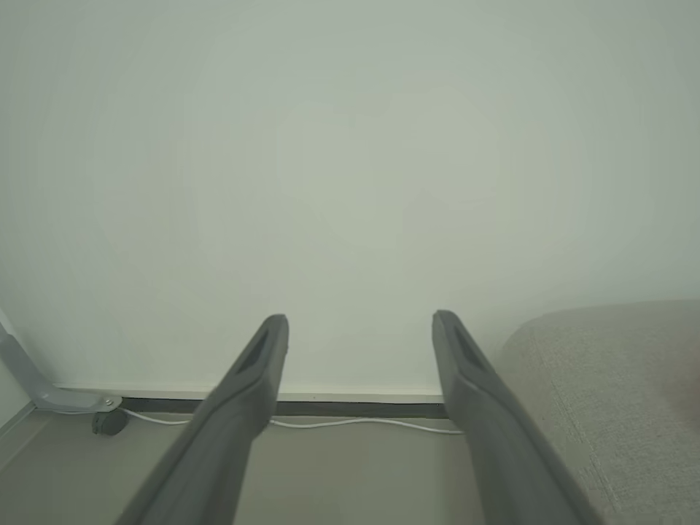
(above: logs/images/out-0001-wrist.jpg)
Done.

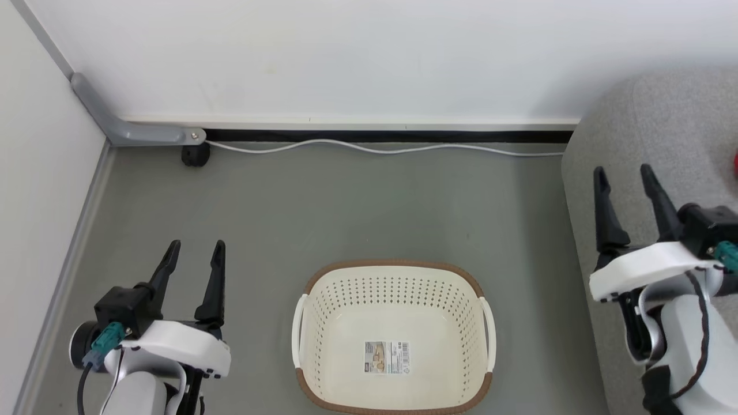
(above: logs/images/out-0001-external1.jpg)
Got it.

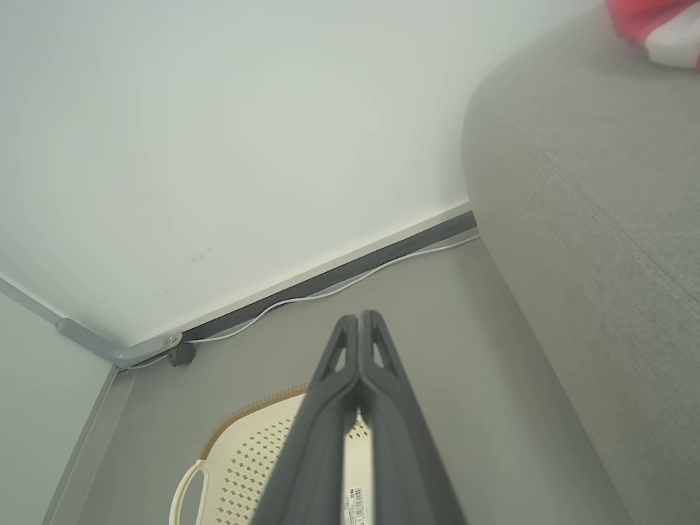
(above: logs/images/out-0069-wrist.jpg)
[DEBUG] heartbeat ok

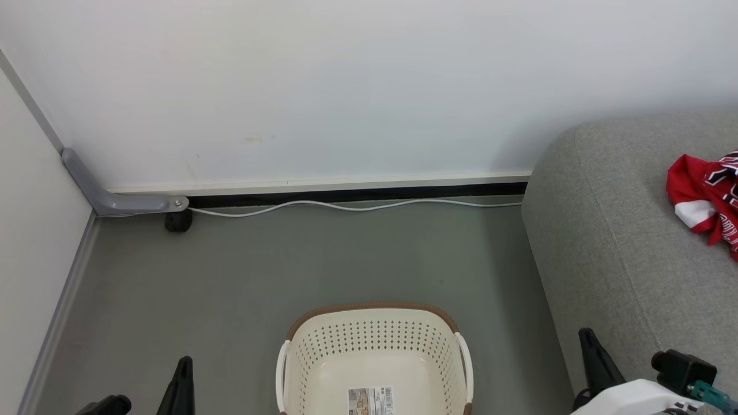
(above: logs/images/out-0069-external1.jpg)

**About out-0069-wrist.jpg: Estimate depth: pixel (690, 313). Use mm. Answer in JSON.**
{"result_mm": 166}

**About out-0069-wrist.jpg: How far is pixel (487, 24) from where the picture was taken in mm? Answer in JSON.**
{"result_mm": 546}

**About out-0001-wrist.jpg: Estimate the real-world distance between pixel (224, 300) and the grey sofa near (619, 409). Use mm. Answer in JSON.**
{"result_mm": 585}

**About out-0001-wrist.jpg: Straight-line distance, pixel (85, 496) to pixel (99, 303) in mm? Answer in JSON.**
{"result_mm": 359}

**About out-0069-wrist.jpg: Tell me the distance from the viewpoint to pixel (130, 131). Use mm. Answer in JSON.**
{"result_mm": 612}

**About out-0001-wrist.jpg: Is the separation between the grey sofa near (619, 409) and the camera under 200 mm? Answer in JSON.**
{"result": false}

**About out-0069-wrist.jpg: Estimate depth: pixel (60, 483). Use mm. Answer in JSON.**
{"result_mm": 687}

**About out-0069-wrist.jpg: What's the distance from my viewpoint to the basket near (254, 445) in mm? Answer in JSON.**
{"result_mm": 509}

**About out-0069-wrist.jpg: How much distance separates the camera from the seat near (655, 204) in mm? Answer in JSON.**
{"result_mm": 199}

